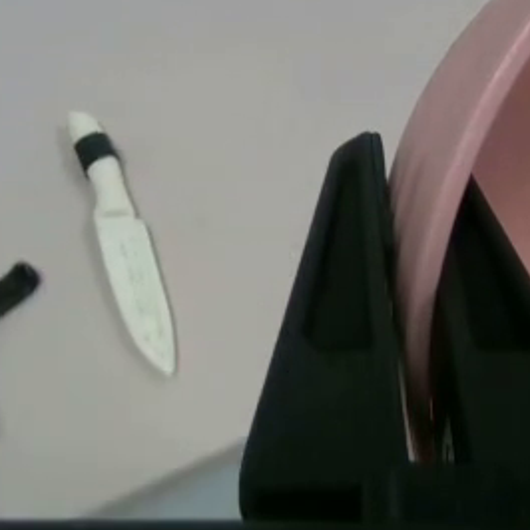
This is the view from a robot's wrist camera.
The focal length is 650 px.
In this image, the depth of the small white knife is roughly 36.1 centimetres.
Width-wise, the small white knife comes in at 2.9 centimetres.
